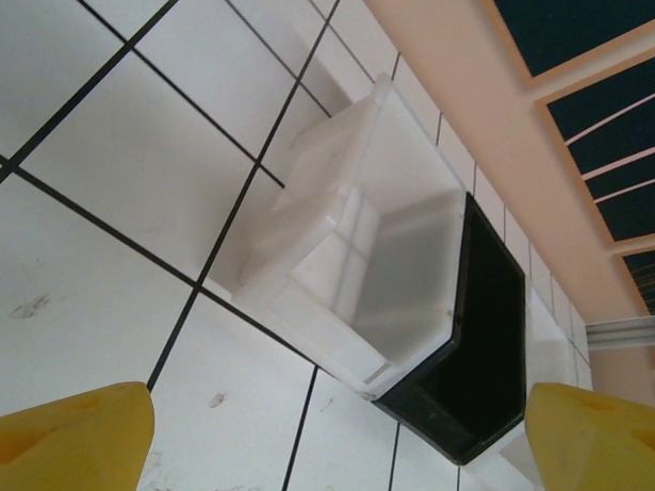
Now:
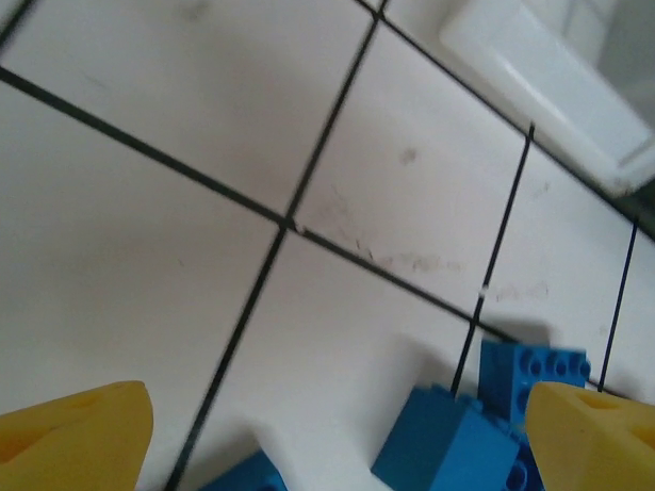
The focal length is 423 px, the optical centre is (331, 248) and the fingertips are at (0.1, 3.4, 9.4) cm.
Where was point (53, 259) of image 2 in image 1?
out of view
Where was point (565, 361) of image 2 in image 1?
out of view
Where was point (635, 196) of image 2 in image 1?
[379, 401]
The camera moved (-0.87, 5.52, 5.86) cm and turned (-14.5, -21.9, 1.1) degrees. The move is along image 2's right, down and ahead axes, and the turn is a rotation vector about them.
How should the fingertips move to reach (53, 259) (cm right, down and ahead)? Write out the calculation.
Same point in image 1: out of view, so can't triangulate
Depth by eye ≈ 12.3 cm
Right of the camera = (x - centre x) * depth / focal length = (53 - 331) * 12.3 / 423 = -8.1 cm
Down from the camera = (y - centre y) * depth / focal length = (259 - 248) * 12.3 / 423 = 0.3 cm
Offset = (right, down, depth) - fingertips = (-8.1, 0.3, 12.3) - (0.1, 3.4, 9.4) = (-8.2, -3.1, 2.9) cm
Is that point where the fingertips would close? no
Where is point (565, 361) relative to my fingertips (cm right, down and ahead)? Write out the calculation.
Same point in image 1: out of view, so can't triangulate
Depth by eye ≈ 18.4 cm
Right of the camera = (x - centre x) * depth / focal length = (565 - 331) * 18.4 / 423 = 10.2 cm
Down from the camera = (y - centre y) * depth / focal length = (361 - 248) * 18.4 / 423 = 4.9 cm
Offset = (right, down, depth) - fingertips = (10.2, 4.9, 18.4) - (0.1, 3.4, 9.4) = (10.1, 1.5, 9.0) cm
Is that point where the fingertips would close? no
